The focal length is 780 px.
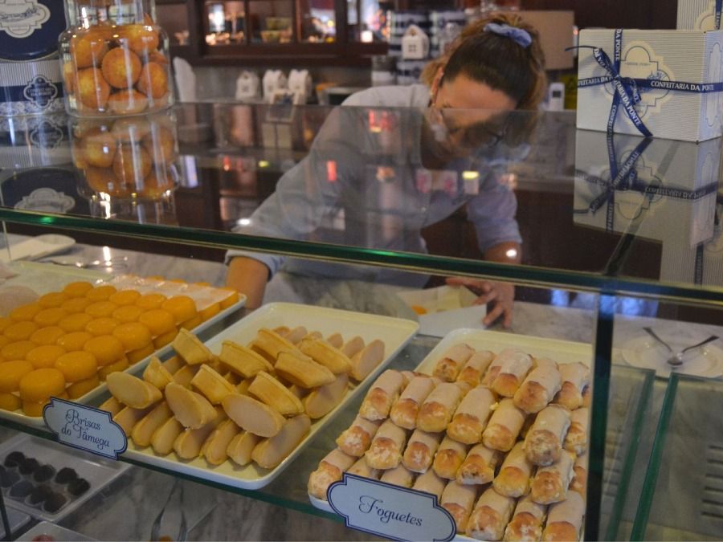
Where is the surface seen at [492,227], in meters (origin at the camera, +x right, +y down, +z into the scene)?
(0.11, -0.04, 0.63)

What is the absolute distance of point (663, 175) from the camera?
2.48ft

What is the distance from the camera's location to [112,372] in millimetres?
990

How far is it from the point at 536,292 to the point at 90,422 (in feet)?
2.42

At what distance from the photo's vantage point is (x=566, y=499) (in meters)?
0.69

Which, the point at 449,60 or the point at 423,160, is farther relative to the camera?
the point at 449,60

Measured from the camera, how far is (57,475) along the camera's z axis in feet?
3.86

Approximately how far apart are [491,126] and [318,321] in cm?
38

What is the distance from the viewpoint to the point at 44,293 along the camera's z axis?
46.9 inches

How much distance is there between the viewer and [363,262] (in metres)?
0.62

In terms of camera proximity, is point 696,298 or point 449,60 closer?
point 696,298

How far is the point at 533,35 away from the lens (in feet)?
7.04

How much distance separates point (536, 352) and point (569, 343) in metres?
0.05

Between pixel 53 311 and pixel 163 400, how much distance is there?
0.93 ft

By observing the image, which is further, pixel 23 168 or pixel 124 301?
pixel 124 301

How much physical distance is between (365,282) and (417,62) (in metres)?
2.43

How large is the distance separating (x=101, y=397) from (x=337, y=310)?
37 centimetres

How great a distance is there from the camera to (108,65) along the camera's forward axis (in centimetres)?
115

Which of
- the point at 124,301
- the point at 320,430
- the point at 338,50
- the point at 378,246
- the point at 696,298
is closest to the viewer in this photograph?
the point at 696,298

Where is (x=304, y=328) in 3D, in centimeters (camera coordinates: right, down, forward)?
(-8, 8, 111)

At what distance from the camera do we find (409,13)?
140 inches

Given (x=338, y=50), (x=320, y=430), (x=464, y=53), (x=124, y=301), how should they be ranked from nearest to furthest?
(x=320, y=430) → (x=124, y=301) → (x=464, y=53) → (x=338, y=50)

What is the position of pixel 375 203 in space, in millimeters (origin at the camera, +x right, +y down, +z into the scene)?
(14, -65, 754)
